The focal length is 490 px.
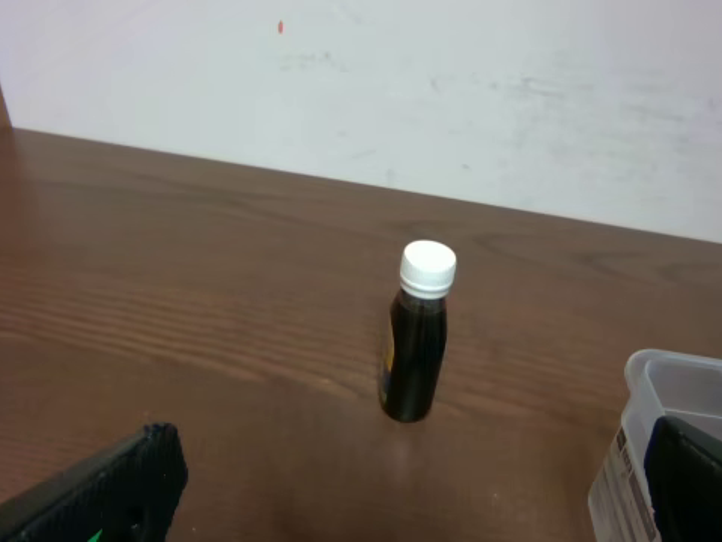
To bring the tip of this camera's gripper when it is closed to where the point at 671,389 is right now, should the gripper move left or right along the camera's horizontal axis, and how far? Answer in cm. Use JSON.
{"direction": "right", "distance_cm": 14.5}

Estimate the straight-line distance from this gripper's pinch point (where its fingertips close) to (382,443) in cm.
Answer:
21.0

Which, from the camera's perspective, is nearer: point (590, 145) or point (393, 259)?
point (393, 259)

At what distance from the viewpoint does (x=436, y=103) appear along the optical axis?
0.555 m

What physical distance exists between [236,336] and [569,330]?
26.9cm

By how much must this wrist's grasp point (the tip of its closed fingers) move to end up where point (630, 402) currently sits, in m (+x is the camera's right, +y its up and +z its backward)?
(0.112, -0.025, -0.111)

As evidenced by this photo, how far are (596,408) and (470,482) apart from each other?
118 mm

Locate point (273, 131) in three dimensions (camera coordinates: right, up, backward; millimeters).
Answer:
(-106, 171, -613)

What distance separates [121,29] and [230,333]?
1.410 ft

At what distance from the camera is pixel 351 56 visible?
1.800 ft

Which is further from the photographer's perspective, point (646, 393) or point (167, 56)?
point (167, 56)

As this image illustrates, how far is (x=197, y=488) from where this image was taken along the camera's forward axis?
263mm

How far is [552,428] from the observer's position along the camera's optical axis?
1.020 feet

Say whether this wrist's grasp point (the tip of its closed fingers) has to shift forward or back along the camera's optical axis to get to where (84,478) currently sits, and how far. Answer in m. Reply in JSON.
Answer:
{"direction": "back", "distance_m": 0.021}

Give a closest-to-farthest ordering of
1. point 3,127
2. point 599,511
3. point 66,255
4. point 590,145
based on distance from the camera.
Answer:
point 599,511, point 66,255, point 590,145, point 3,127

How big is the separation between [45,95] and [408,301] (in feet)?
2.015

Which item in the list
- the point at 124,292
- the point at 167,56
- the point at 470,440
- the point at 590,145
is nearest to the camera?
the point at 470,440

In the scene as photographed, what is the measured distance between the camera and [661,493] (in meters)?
0.085

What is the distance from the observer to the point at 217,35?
0.567 meters

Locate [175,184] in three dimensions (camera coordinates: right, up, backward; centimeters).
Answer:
(-21.0, 9.8, -57.6)

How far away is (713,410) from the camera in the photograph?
0.231 meters

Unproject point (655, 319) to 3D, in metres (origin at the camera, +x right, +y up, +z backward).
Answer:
(0.270, -0.045, -0.424)

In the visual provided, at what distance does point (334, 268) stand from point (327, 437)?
0.623ft

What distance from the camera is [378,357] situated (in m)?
0.358

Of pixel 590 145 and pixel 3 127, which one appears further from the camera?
pixel 3 127

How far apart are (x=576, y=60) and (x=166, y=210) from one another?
0.461m

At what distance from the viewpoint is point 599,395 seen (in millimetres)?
339
